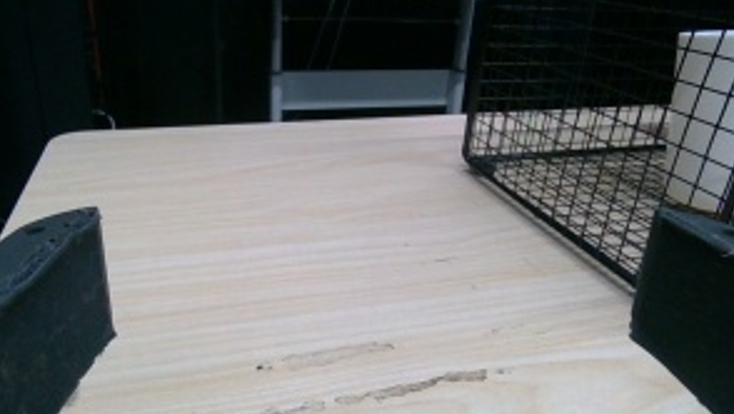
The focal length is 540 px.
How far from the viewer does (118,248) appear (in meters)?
0.29

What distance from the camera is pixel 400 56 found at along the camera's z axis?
2225 mm

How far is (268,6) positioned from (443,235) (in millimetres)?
1732

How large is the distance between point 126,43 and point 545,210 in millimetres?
1640

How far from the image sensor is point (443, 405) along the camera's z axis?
0.20 meters

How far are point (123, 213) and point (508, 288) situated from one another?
231 millimetres

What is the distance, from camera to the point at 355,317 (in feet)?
0.82

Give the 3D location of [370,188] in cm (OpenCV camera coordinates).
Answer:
(0.2, -1.3, 38.6)

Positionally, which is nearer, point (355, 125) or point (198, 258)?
point (198, 258)

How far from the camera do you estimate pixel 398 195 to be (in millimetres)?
380

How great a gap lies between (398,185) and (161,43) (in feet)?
4.97

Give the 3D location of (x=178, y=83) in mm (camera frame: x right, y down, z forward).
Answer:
(-617, -404, 1715)

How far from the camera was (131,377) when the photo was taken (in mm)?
203

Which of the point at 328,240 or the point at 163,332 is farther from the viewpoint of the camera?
the point at 328,240

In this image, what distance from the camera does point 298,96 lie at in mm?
1888

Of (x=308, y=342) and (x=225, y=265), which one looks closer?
(x=308, y=342)

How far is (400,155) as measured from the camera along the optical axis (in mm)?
451
